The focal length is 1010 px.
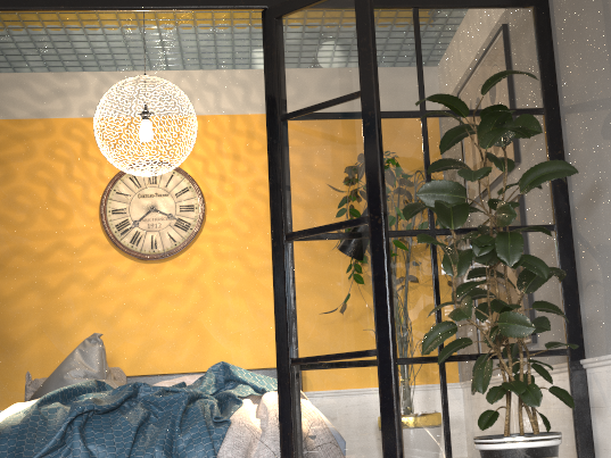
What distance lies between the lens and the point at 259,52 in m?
7.15

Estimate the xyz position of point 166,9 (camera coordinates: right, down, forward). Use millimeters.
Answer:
(-643, -1024, 4731)

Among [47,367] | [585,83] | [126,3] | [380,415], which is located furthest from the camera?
[47,367]

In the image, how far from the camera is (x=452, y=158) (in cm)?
423

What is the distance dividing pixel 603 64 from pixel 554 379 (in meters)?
1.43

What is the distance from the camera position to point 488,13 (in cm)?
483

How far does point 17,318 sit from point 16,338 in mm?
131

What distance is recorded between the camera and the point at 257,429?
4.85 metres

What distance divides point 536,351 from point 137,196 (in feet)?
11.8

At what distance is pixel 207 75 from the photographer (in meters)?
7.45

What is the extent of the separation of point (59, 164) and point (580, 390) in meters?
4.24

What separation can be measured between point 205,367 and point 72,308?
1.00 metres

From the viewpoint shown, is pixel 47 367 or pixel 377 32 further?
pixel 47 367

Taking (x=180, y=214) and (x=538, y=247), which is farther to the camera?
(x=180, y=214)

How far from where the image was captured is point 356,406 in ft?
13.6

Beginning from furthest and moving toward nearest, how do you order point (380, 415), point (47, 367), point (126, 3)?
point (47, 367) → point (126, 3) → point (380, 415)

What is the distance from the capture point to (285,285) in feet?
14.7

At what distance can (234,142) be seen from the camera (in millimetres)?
7374

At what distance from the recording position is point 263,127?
7.41m

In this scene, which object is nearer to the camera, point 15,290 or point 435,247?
point 435,247

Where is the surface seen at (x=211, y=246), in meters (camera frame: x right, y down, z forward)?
(-0.67, 0.12, 7.22)

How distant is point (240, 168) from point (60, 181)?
1.26 meters

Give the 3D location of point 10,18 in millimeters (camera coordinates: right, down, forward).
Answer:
(-1830, -1314, 6404)
